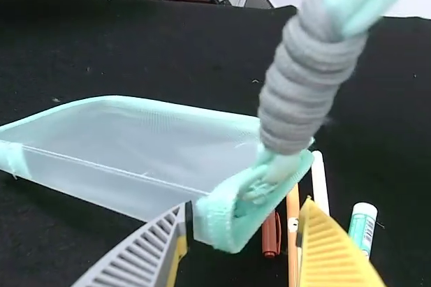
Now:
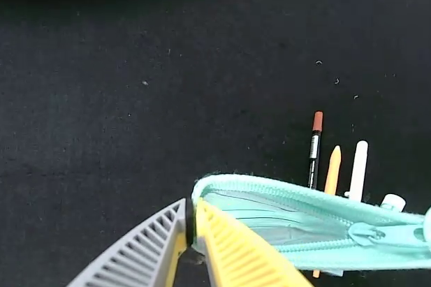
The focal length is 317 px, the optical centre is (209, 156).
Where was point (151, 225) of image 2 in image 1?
on the gripper
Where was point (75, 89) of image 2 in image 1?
out of view
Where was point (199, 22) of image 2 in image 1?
[130, 67]
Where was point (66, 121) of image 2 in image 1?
out of view
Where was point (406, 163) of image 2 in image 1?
[366, 196]
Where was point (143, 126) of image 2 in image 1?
hidden
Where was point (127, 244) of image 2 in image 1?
on the gripper
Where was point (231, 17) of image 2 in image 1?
[164, 64]
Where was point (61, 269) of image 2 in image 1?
out of view
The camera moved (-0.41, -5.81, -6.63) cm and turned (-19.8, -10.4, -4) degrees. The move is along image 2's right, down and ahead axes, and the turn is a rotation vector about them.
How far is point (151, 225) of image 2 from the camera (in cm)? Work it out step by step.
Match in image 1: it moves with the camera, so can't triangulate
Estimated depth ≈ 11.2 cm
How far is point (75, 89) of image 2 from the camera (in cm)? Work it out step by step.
Match in image 1: out of view, so can't triangulate
Estimated depth ≈ 33.6 cm
